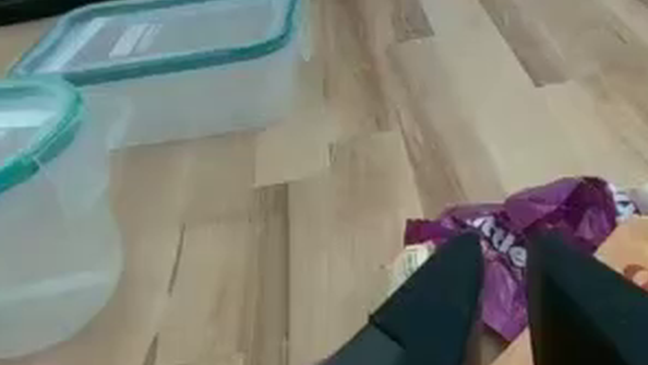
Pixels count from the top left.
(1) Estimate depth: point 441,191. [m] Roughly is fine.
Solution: 0.34 m
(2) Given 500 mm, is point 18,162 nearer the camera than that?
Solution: yes
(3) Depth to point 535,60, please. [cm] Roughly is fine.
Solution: 43 cm
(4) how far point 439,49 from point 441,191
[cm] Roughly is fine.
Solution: 15 cm
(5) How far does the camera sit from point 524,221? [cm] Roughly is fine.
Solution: 29 cm
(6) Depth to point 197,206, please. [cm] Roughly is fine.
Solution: 37 cm
